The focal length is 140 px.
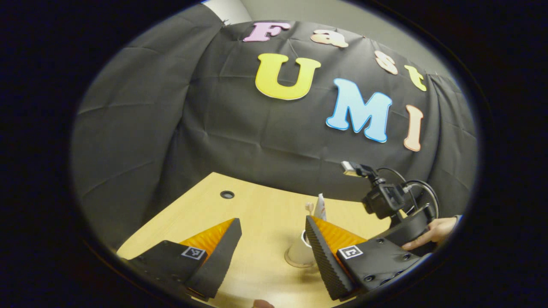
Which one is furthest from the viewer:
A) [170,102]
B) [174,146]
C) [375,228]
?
[174,146]

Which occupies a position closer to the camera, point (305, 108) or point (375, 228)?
point (375, 228)

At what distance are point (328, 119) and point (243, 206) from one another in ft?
2.171

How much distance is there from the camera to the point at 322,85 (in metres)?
0.670

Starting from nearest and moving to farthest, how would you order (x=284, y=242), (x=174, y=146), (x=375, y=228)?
(x=284, y=242)
(x=375, y=228)
(x=174, y=146)

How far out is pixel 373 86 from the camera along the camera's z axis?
603 millimetres

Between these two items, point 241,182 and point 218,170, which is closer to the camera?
point 241,182

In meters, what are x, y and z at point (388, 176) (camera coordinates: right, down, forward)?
(0.797, 0.147, 0.693)

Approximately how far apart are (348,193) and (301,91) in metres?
0.768

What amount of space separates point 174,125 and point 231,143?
0.459 m

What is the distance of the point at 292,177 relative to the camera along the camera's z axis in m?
0.788

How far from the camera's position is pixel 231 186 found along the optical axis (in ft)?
2.032

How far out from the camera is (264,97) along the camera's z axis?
28.33 inches

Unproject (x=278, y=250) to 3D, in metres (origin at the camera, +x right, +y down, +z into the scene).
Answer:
(0.014, 0.290, 0.294)

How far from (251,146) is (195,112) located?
49.1 cm

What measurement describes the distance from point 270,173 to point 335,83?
74.1 cm

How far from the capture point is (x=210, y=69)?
2.297ft

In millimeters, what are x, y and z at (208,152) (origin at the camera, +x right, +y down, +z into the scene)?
(-426, -39, 817)

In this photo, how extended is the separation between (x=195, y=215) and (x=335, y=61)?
3.847 ft

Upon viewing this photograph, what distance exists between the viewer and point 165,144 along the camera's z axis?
0.703m

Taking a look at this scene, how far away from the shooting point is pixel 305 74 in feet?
2.200

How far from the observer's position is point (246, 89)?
71.9cm
